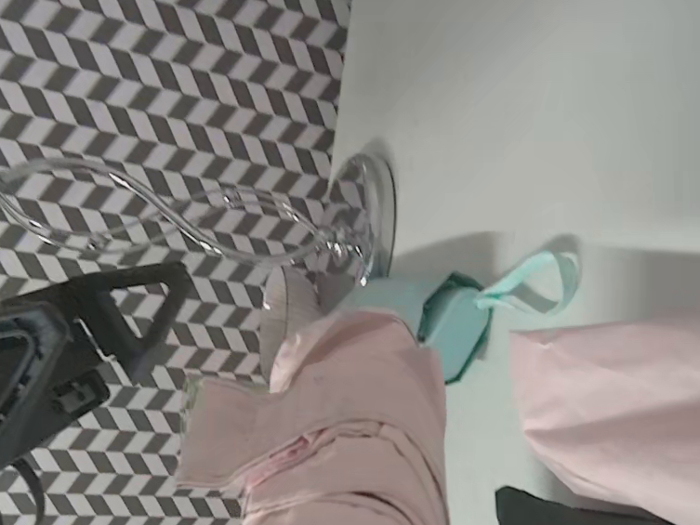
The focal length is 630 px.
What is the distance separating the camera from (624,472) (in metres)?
0.208

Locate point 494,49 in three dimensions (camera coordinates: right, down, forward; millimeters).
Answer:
(86, -114, 419)

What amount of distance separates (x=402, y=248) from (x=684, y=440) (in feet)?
0.992

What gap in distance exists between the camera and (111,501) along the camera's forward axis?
0.654 m

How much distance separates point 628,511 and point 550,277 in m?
0.116

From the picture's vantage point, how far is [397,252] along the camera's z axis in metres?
0.491

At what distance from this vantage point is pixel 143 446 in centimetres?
66.4

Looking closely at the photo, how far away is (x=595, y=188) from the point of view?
31.0 centimetres

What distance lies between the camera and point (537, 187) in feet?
1.152

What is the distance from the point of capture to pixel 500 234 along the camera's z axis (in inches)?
14.70

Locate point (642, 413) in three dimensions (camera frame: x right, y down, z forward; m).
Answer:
(0.101, 0.050, 0.219)

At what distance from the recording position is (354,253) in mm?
545

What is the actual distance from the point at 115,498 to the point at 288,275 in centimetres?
31.6

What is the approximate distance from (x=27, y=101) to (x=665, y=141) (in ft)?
1.782

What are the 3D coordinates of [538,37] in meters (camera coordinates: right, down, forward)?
(0.101, -0.109, 0.380)

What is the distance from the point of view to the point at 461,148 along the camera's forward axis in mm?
430

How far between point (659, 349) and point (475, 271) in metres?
0.171

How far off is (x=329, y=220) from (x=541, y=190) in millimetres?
281
